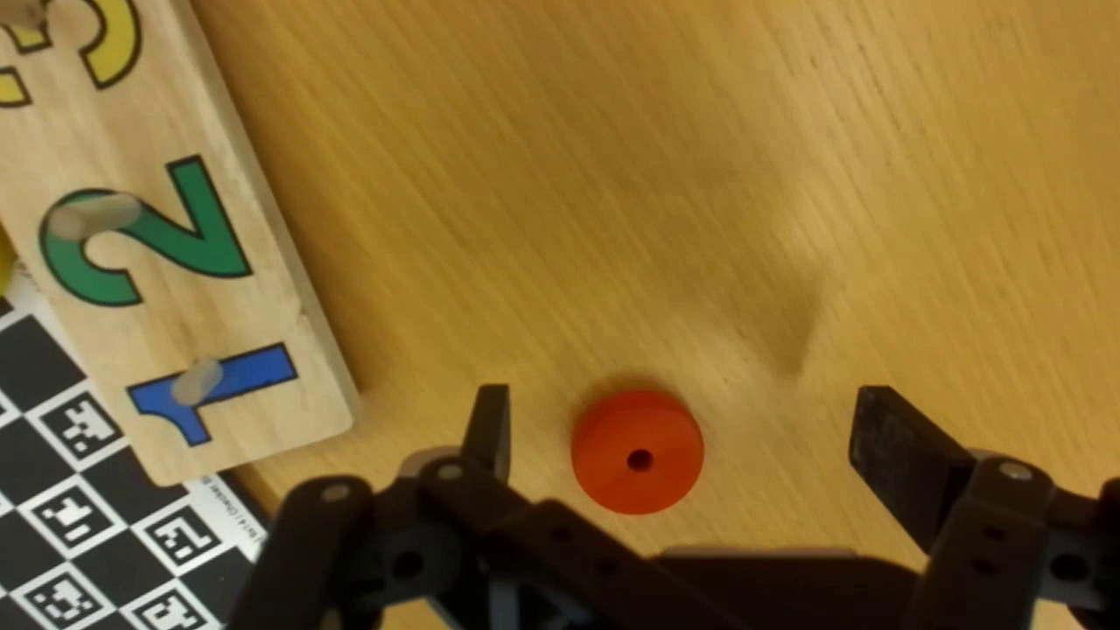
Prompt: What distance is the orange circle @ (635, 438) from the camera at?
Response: 175 millimetres

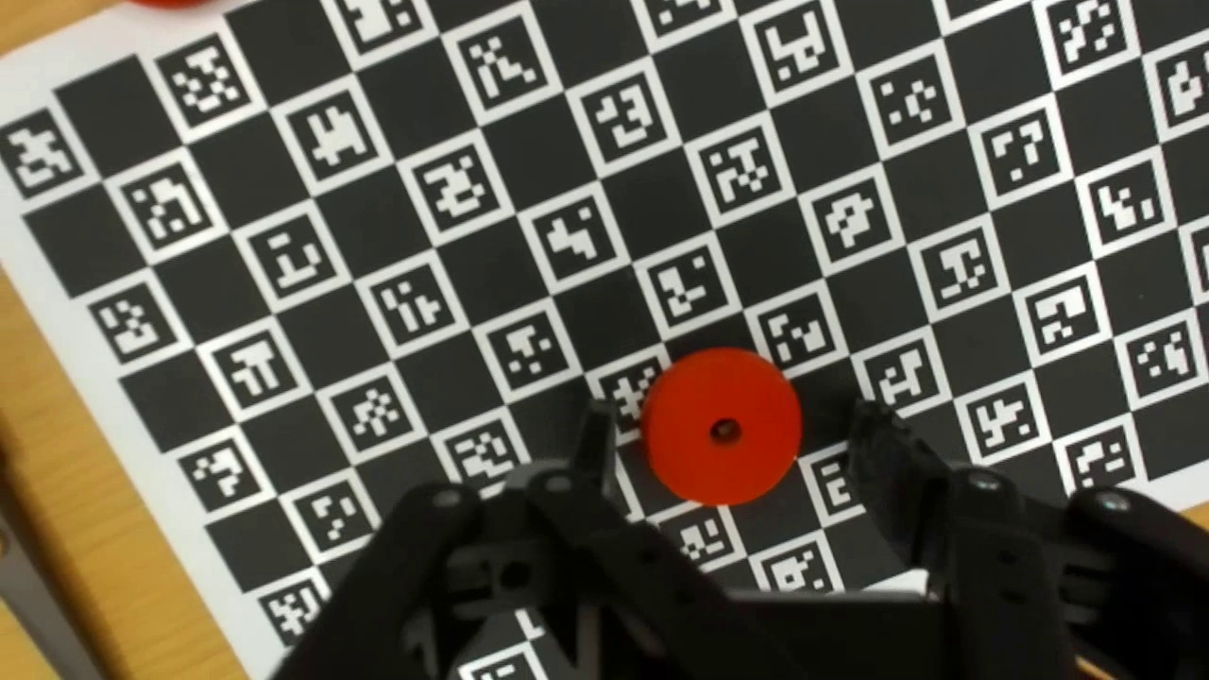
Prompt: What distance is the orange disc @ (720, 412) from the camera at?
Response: 156 millimetres

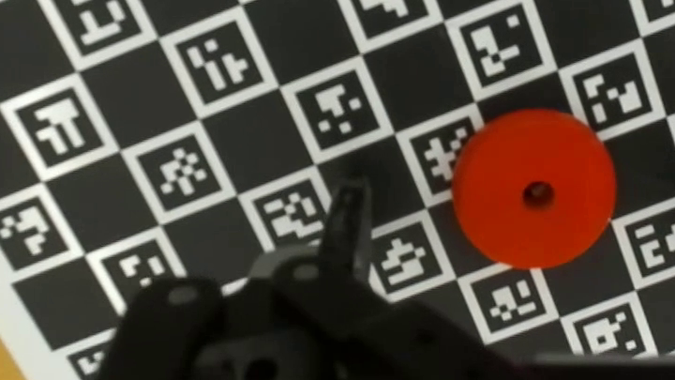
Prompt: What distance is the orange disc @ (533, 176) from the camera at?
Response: 152 millimetres

